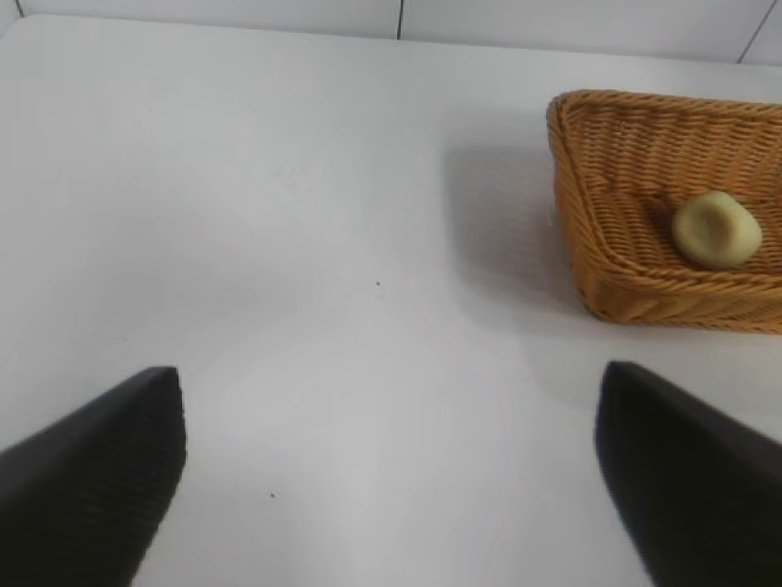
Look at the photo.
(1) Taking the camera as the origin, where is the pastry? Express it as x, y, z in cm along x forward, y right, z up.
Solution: (47.5, 23.7, 3.5)
